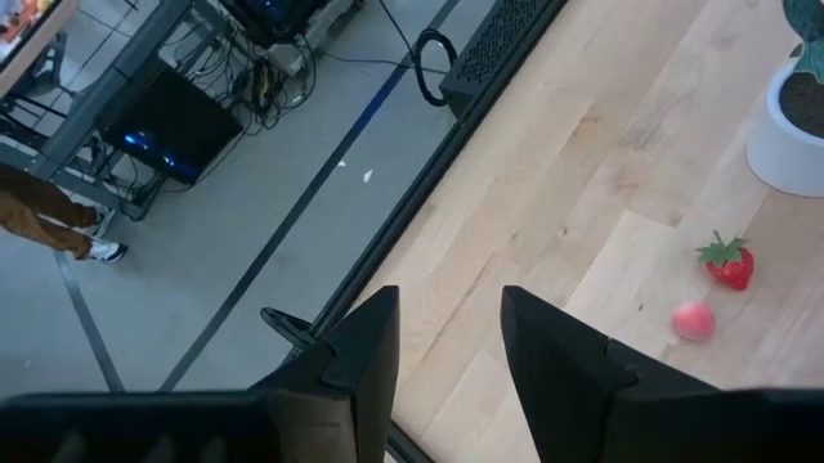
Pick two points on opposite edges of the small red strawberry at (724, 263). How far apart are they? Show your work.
True size: about 3.8 cm
Endpoints: (717, 278), (737, 238)
Size in the image = sqrt((737 - 717)^2 + (278 - 238)^2) = 45 px
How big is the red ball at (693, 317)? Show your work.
True size: about 3.0 cm
Endpoints: (693, 302), (693, 340)
Size in the image = 340 - 302 = 38 px
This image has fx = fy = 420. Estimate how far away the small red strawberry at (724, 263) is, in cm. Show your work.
Depth = focal length * true size / size in the image = 420 * 3.8 / 45 = 35.5 cm
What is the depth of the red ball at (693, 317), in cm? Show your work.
Depth = focal length * true size / size in the image = 420 * 3.0 / 38 = 33.2 cm
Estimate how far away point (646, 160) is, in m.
0.425
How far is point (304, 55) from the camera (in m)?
2.015
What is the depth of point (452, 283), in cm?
46.3
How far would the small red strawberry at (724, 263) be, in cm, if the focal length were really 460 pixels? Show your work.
Depth = focal length * true size / size in the image = 460 * 3.8 / 45 = 38.8 cm
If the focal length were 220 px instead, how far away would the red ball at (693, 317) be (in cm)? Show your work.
Depth = focal length * true size / size in the image = 220 * 3.0 / 38 = 17.4 cm
